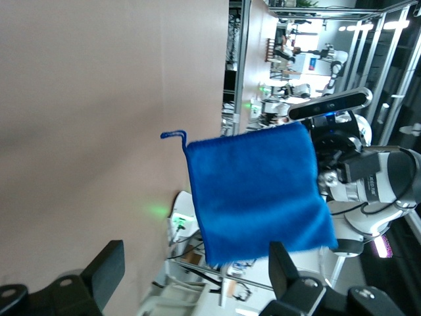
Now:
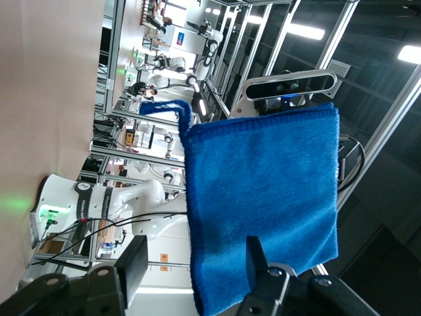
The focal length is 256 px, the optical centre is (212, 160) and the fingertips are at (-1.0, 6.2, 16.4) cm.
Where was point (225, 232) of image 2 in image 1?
[215, 206]
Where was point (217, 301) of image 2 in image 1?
[219, 257]
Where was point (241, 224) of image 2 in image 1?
[227, 202]
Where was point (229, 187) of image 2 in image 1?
[219, 179]
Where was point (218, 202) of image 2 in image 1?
[211, 187]
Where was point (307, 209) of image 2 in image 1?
[283, 198]
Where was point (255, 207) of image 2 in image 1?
[238, 192]
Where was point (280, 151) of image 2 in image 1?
[252, 156]
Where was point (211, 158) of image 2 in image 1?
[203, 160]
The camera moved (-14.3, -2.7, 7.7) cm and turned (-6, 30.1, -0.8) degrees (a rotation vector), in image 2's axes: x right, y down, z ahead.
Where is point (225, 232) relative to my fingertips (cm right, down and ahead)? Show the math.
Match in image 1: (215, 206)
Lens distortion: small
With the camera's turn undone = (215, 206) rotated by (6, -30.1, 0.8) degrees = (68, 182)
Disparity in x = 68 - 225 = -157 px
Pixels from centre = 68 - 212 = -144 px
Depth = (focal length * move right - pixels from centre * move ahead) / disparity = (256 * (-14.3) - (-144) * 7.7) / (-157) = (-3660.8 - (-1108.8)) / (-157) = -2552 / (-157) = 16.3 cm
Right of the camera = (x - centre x) * depth / focal length = (225 - 212) * 16.3 / 256 = 0.8 cm
Down from the camera = (y - centre y) * depth / focal length = (232 - 160) * 16.3 / 256 = 4.6 cm
Offset = (right, down, depth) - fingertips = (0.8, 4.6, 16.3) - (-1.0, 6.2, 16.4) = (1.8, -1.6, -0.1) cm
Between the fingers? maybe
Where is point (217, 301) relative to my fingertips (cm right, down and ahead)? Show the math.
Match in image 1: (219, 257)
Lens distortion: small
With the camera's turn undone = (219, 257) rotated by (6, -30.1, 0.8) degrees = (74, 237)
Disparity in x = 74 - 217 = -143 px
Pixels from centre = 74 - 212 = -138 px
Depth = (focal length * move right - pixels from centre * move ahead) / disparity = (256 * (-14.3) - (-138) * 7.7) / (-143) = (-3660.8 - (-1062.6)) / (-143) = -2598.2 / (-143) = 18.2 cm
Right of the camera = (x - centre x) * depth / focal length = (217 - 212) * 18.2 / 256 = 0.4 cm
Down from the camera = (y - centre y) * depth / focal length = (301 - 160) * 18.2 / 256 = 10.0 cm
Offset = (right, down, depth) - fingertips = (0.4, 10.0, 18.2) - (-1.0, 6.2, 16.4) = (1.4, 3.8, 1.8) cm
Between the fingers? no
